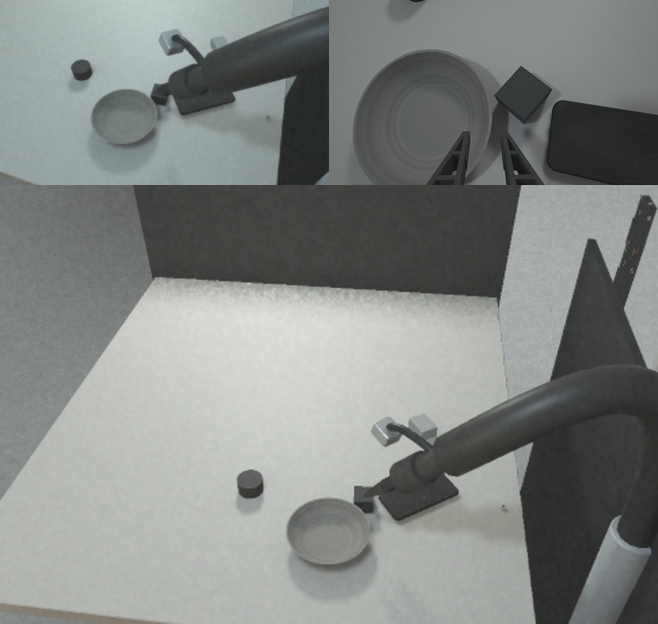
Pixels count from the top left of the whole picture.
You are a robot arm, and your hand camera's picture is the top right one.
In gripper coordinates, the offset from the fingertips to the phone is 14.0 centimetres right, 4.5 centimetres down and 3.6 centimetres forward.
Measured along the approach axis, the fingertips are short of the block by 6.3 centimetres.
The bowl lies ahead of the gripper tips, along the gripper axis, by 9.3 centimetres.
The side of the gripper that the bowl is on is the left.
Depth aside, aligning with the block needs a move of 3.6 centimetres right and 0.2 centimetres up.
